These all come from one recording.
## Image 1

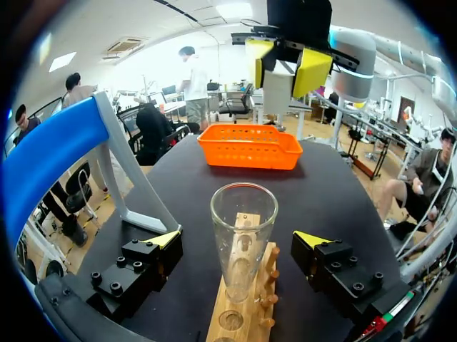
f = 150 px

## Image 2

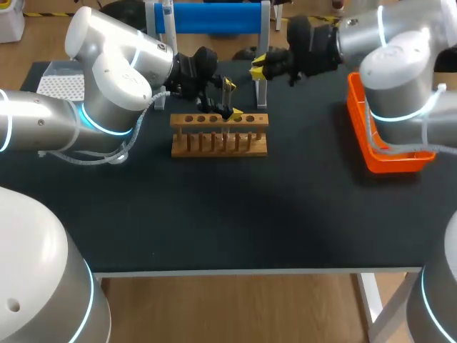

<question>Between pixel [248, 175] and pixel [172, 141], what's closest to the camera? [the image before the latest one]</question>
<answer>Going with pixel [248, 175].</answer>
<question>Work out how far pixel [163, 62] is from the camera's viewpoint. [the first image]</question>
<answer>It's 349.3 centimeters away.</answer>
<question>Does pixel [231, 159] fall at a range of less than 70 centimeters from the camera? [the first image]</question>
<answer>yes</answer>
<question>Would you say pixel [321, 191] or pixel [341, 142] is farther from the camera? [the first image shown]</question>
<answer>Pixel [341, 142] lies farther out.</answer>
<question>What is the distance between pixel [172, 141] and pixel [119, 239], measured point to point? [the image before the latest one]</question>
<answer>About 103.7 centimeters.</answer>
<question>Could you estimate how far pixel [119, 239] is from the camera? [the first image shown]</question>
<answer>Estimated at 23.9 centimeters.</answer>
